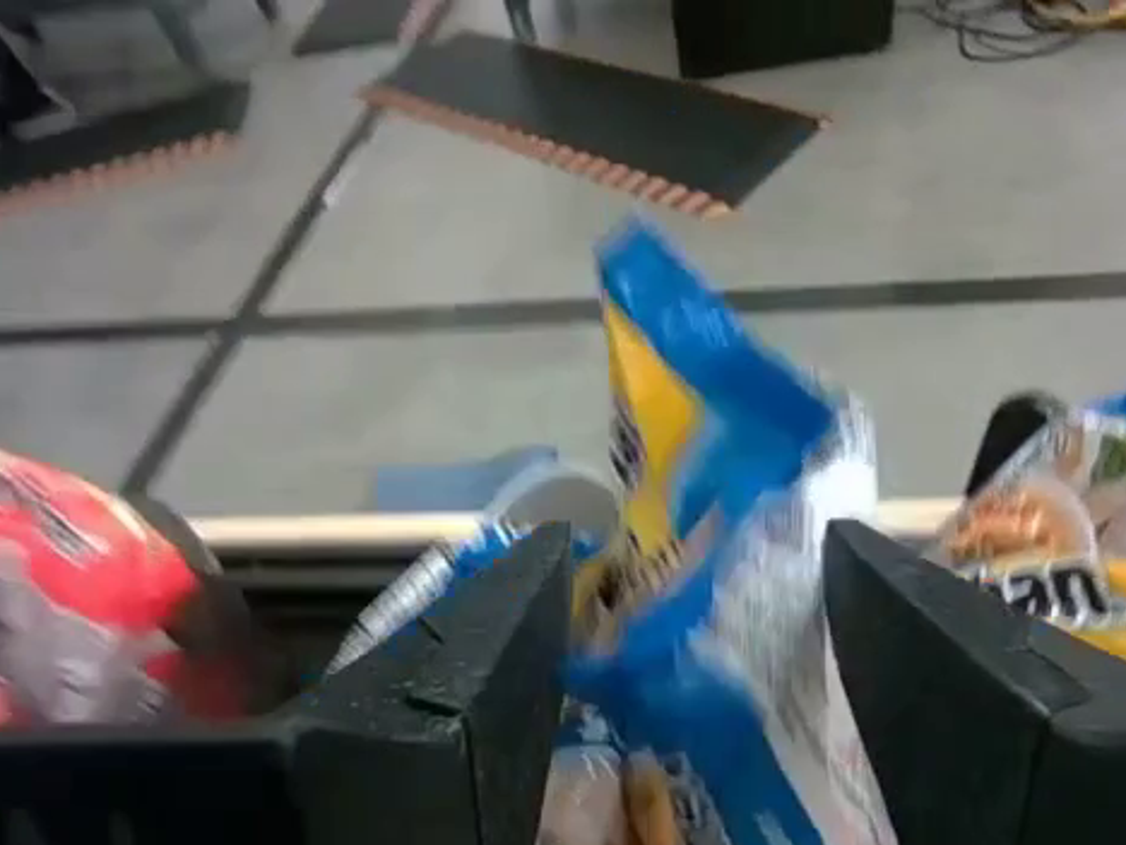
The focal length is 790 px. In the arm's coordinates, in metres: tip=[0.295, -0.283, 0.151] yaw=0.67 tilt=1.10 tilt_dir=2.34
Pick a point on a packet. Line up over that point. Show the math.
Packet: pixel (703, 670)
Spot straight below the gripper: (732, 622)
Error right in the image ≈ -0.006 m
Error up in the image ≈ -0.006 m
Image right, in the arm's axes = (cos(yaw), sin(yaw)) = (cos(0.67), sin(0.67)) = (0.784, 0.621)
Image up, in the arm's axes = (-sin(yaw), cos(yaw)) = (-0.621, 0.784)
Move = error right × image right + error up × image up = -0.006 × (0.784, 0.621) + (-0.006) × (-0.621, 0.784) = (-0.001, -0.008) m
Target = tip + move = (0.295, -0.283) + (-0.001, -0.008) = (0.294, -0.291) m
Distance to move = √((-0.001)² + (-0.008)²) = 0.008 m
Lined up already (within 0.02 m)? 0.008 < 0.02, so yes
